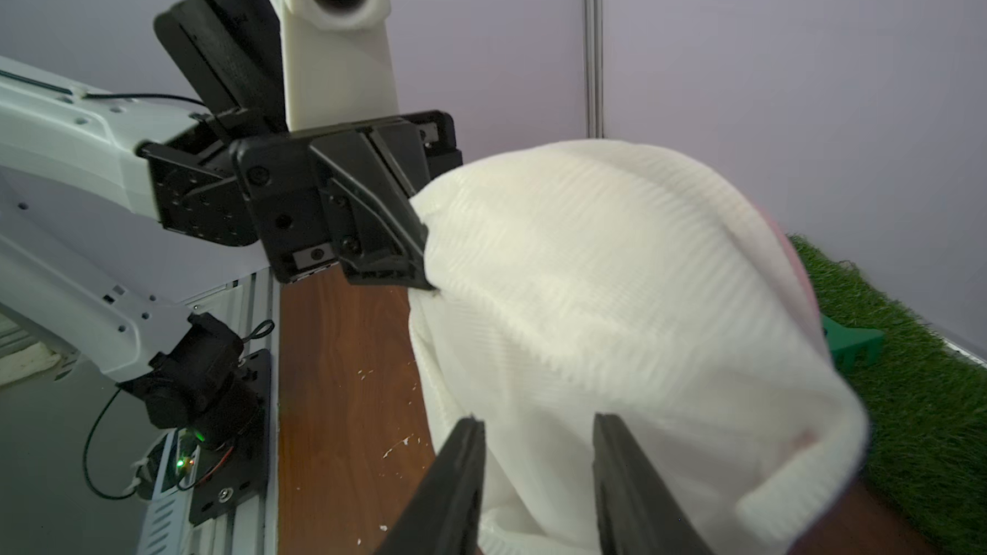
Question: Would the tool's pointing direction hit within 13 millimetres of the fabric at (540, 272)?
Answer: no

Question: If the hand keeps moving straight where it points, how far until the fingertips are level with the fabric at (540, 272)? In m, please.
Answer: 0.025 metres

